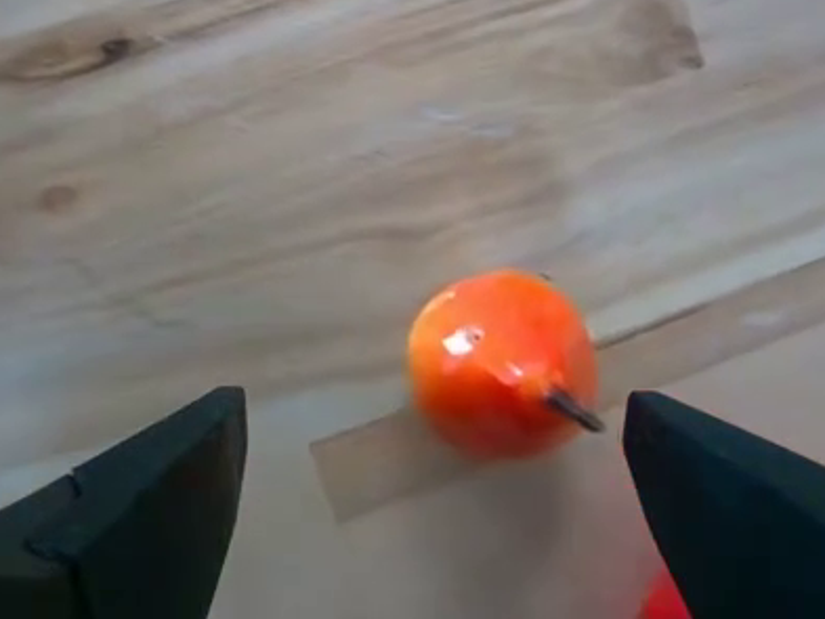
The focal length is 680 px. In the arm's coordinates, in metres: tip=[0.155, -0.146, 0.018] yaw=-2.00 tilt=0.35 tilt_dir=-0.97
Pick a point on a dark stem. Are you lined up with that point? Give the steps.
Dark stem: pixel (574, 410)
Going straight down, the gripper lands at: (430, 415)
Error right in the image ≈ 0.022 m
Error up in the image ≈ 0.001 m
Image right, in the arm's axes = (cos(yaw), sin(yaw)) = (cos(-2.00), sin(-2.00)) = (-0.416, -0.909)
Image up, in the arm's axes = (-sin(yaw), cos(yaw)) = (0.909, -0.416)
Move = error right × image right + error up × image up = 0.022 × (-0.416, -0.909) + 0.001 × (0.909, -0.416) = (-0.008, -0.020) m
New position = tip + move = (0.155, -0.146) + (-0.008, -0.020) = (0.147, -0.166) m
Distance to move = √((-0.008)² + (-0.020)²) = 0.022 m
Lined up (within 0.02 m)? 0.022 ≥ 0.02, so no
